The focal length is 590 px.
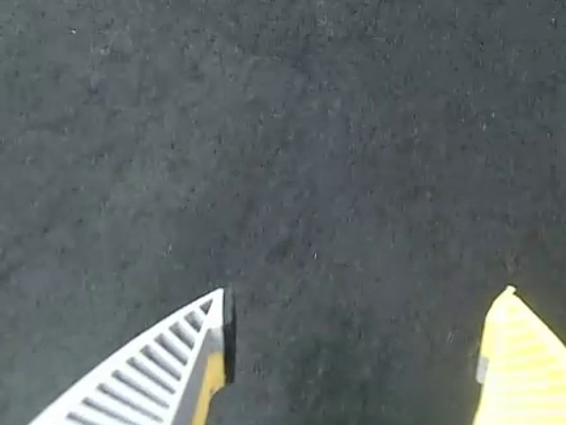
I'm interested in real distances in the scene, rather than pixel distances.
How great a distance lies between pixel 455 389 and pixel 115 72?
0.481ft

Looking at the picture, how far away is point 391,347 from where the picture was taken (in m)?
0.18

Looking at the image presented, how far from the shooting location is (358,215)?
7.52 inches

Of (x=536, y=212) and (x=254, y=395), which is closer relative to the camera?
(x=254, y=395)

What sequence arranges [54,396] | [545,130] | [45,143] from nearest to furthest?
[54,396], [45,143], [545,130]

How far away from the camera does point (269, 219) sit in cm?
18.7

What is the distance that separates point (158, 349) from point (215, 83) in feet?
0.39

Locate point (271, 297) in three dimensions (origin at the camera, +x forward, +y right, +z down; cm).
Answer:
(17.9, -0.4, 2.6)

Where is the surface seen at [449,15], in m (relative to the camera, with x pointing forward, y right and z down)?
(0.221, 0.061, -0.073)

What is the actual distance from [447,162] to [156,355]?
13.0 centimetres

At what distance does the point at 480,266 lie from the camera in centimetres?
19.0

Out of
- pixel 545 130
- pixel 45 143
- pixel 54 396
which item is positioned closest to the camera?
pixel 54 396

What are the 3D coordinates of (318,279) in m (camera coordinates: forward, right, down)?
(0.183, 0.011, 0.020)

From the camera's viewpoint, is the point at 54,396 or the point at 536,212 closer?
the point at 54,396

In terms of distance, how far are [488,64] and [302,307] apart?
11.2 cm

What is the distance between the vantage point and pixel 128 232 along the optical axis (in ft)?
0.59

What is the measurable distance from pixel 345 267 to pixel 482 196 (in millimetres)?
53

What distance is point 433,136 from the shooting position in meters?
0.20

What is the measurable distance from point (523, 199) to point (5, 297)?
165mm

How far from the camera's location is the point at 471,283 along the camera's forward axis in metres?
0.19

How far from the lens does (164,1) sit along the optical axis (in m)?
0.21

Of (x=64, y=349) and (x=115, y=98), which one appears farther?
(x=115, y=98)

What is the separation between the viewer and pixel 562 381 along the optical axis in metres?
0.10
